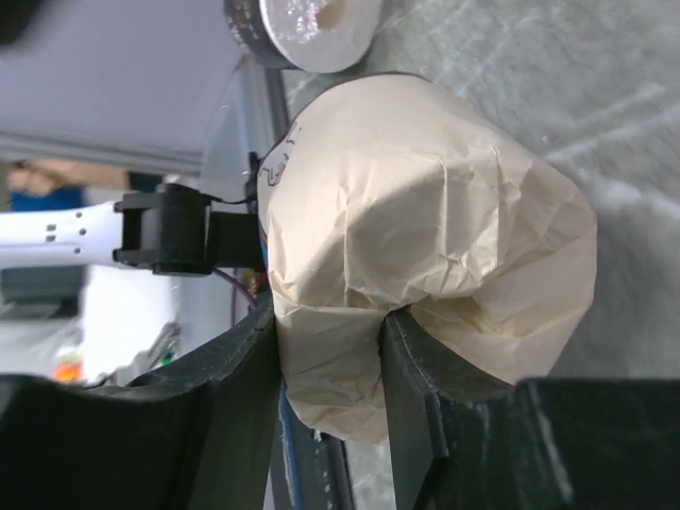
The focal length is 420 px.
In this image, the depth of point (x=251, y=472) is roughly 0.092 m.
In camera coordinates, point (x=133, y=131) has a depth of 0.689 m.
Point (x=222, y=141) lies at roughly 0.670 m from the camera.
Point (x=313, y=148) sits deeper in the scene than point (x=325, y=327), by 0.023 m.
